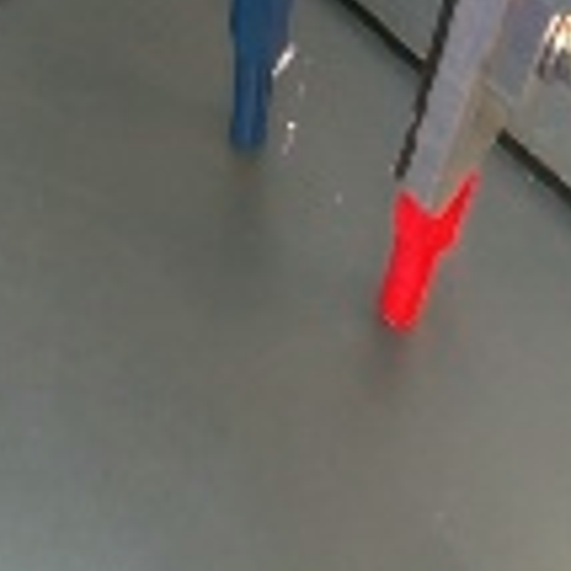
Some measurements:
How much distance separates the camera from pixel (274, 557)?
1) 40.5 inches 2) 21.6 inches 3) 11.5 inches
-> 3)
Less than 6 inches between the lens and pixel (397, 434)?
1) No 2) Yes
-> 1)
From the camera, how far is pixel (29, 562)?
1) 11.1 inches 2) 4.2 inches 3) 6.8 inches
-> 1)
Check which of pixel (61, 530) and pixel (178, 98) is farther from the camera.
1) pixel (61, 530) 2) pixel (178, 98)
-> 2)
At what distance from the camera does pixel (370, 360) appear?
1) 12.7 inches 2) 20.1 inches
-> 1)
